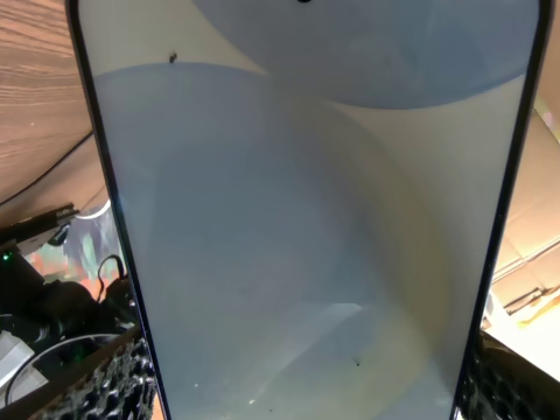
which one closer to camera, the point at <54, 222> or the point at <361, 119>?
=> the point at <361, 119>
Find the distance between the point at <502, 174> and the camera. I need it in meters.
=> ~0.063 metres
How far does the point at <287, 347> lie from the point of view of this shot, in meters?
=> ~0.082 metres
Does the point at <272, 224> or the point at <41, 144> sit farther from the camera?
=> the point at <41, 144>
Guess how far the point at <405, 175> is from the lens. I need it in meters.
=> ~0.065 metres
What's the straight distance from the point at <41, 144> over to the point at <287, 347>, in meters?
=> ~0.430 metres
